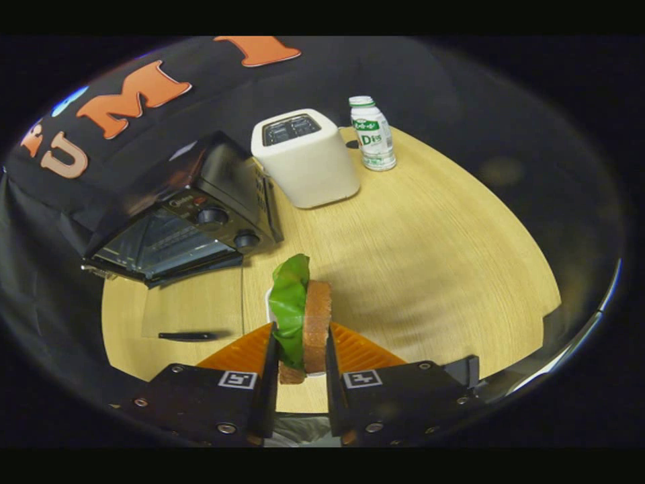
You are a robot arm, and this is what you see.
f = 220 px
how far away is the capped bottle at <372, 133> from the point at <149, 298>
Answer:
0.619 m
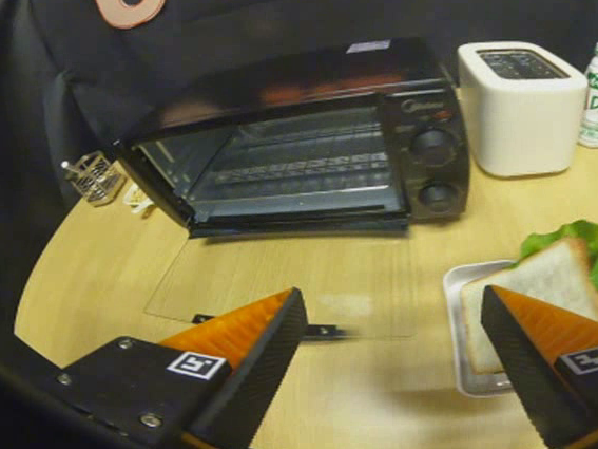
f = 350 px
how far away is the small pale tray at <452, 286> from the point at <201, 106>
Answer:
0.332 m
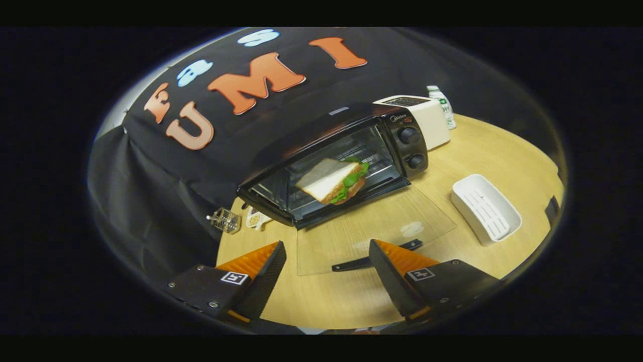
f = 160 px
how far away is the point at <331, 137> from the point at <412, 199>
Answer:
0.207 m
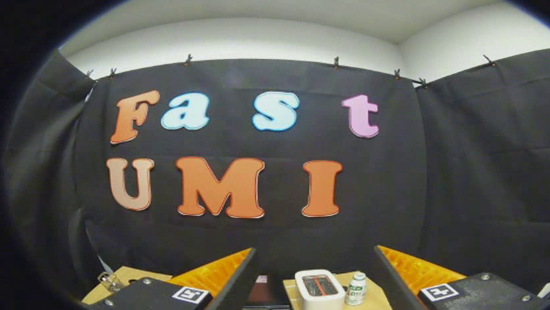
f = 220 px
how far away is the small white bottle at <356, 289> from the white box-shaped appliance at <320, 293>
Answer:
0.116 m
